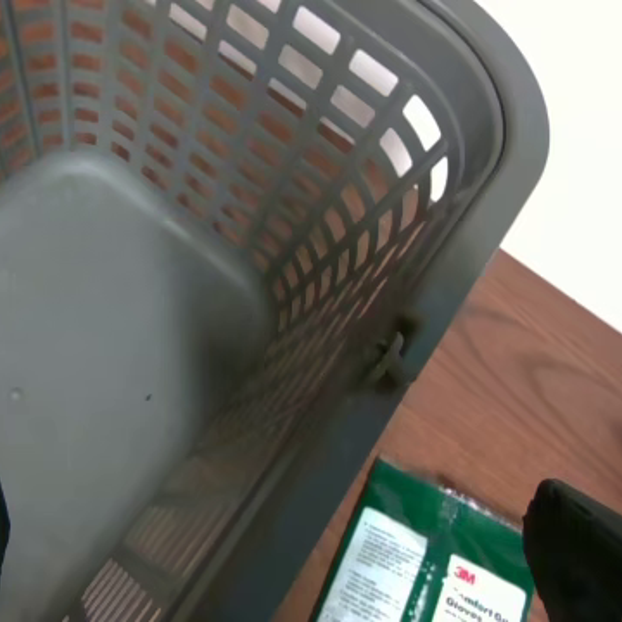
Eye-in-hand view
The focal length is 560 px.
Q1. How far must the end effector move forward until its tips are level with the grey plastic lattice basket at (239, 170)?
A1. Roughly 0.320 metres.

Q2. The grey plastic lattice basket, left of the hand or right of it?
A2. Left.

